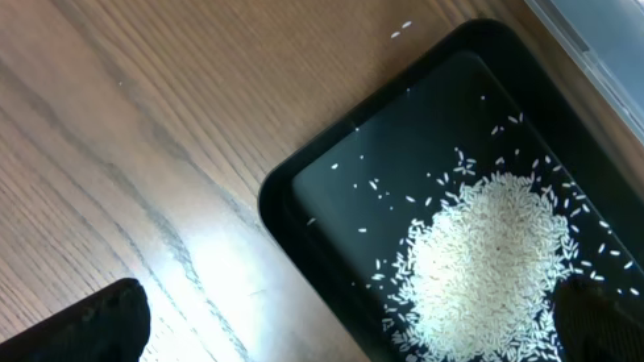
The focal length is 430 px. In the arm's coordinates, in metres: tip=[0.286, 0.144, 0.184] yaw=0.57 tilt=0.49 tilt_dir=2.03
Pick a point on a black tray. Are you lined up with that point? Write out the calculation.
Black tray: pixel (478, 82)
Spot straight below the gripper: (329, 208)
Offset right in the image ≈ 0.100 m
Offset up in the image ≈ 0.086 m
Image right, in the arm's axes = (cos(yaw), sin(yaw)) = (cos(0.57), sin(0.57)) = (0.842, 0.540)
Image up, in the arm's axes = (-sin(yaw), cos(yaw)) = (-0.540, 0.842)
Move = offset right × image right + offset up × image up = 0.100 × (0.842, 0.540) + 0.086 × (-0.540, 0.842) = (0.038, 0.126) m
New position = tip + move = (0.286, 0.144) + (0.038, 0.126) = (0.324, 0.270) m
Length of the move = √(0.038² + 0.126²) = 0.132 m
Lined up (within 0.02 m)? 0.132 ≥ 0.02, so no
